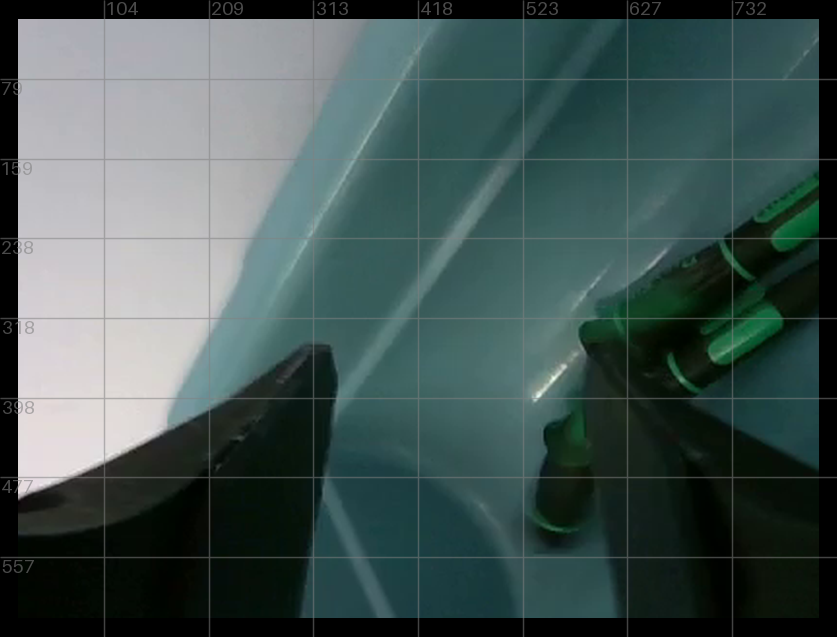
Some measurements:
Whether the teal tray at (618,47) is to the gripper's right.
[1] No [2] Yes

2

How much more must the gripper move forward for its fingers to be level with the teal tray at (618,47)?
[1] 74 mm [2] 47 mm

1

